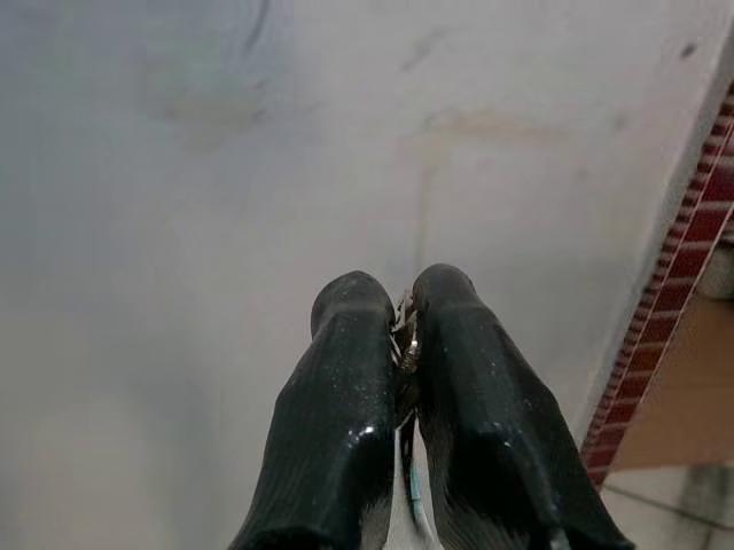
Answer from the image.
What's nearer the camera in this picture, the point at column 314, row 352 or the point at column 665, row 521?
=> The point at column 314, row 352.
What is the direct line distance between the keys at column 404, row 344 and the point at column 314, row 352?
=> 1.8cm.
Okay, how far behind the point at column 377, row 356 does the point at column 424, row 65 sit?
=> 32.7cm.
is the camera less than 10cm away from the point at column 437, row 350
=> Yes.
